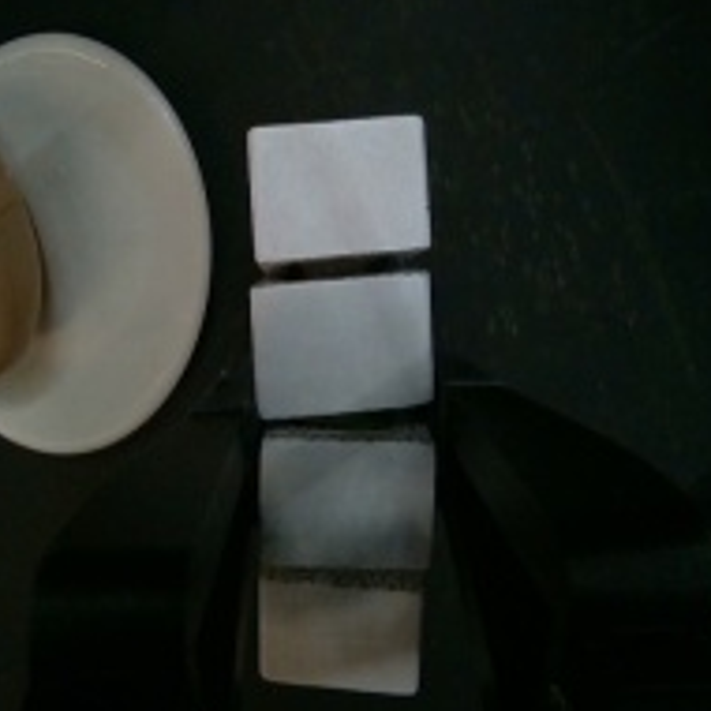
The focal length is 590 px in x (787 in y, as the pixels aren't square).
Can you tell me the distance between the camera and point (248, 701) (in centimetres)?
21.8

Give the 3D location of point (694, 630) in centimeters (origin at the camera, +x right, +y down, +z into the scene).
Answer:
(4.2, 2.5, 7.7)

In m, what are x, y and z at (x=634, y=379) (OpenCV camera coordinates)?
(0.097, 0.006, 0.211)

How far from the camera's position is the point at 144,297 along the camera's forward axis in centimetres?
20.0

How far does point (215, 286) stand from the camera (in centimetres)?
20.9

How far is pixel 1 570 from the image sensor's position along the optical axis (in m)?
0.213

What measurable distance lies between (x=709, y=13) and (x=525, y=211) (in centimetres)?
8.1

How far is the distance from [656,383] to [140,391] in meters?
0.179

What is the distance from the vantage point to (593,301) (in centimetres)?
21.0

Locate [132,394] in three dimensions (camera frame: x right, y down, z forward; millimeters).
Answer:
(-77, 10, 200)

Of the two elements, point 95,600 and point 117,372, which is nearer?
point 95,600

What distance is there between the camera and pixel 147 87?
0.194 m

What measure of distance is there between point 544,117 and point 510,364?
0.216 ft

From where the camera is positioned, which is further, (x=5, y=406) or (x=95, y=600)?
(x=5, y=406)

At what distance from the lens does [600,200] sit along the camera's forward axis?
20.8 centimetres

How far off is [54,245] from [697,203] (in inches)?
8.90

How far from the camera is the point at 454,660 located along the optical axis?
0.217 m

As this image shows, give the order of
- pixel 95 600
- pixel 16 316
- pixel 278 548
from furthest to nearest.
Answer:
pixel 16 316 > pixel 278 548 > pixel 95 600

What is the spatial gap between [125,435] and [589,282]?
6.67 inches

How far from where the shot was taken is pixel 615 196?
20.8 centimetres

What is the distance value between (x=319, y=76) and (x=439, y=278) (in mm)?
69

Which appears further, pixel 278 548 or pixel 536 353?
pixel 536 353

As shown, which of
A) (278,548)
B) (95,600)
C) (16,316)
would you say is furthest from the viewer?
(16,316)
